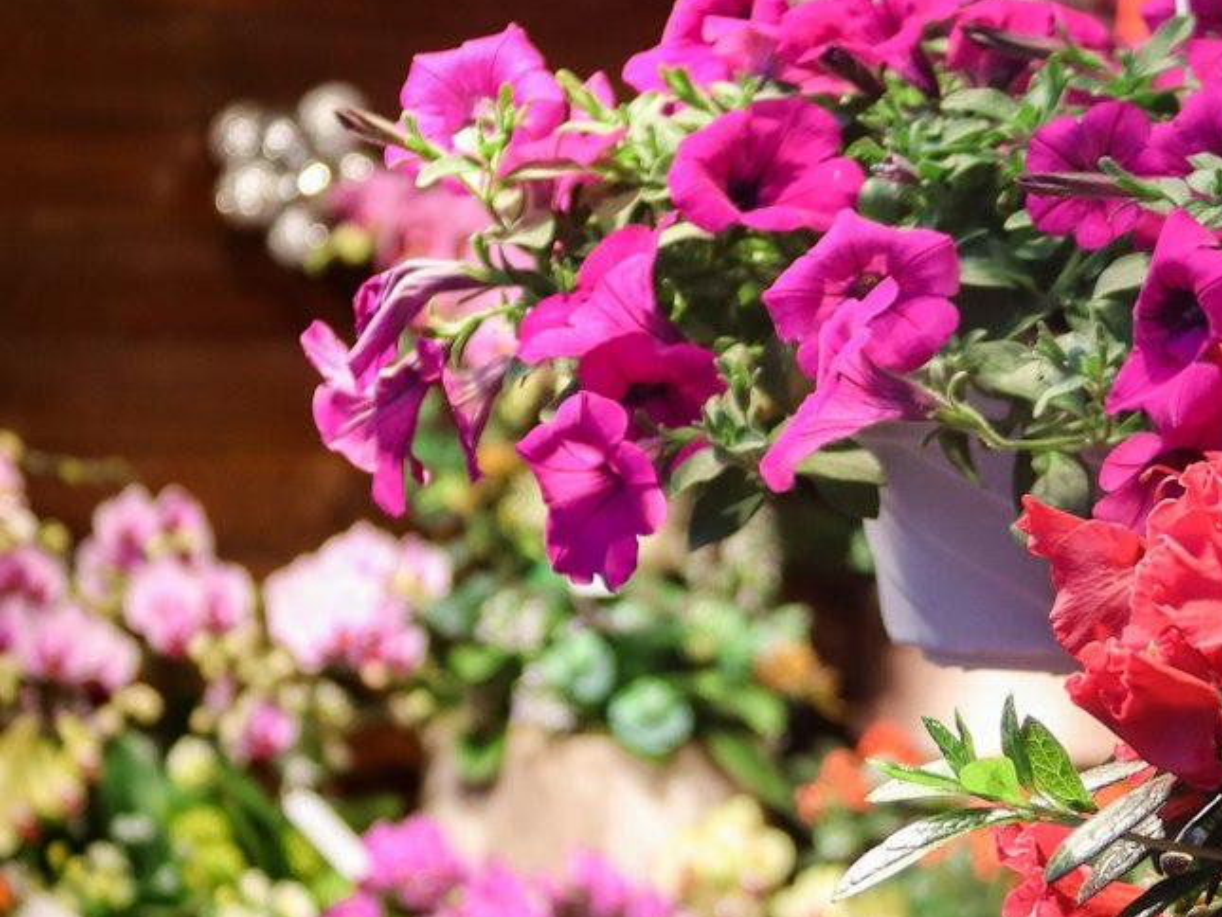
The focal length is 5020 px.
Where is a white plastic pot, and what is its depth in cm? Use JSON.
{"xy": [957, 561], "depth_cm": 190.3}
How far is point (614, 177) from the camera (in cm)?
190.5
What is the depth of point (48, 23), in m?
4.04
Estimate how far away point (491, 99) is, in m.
1.90
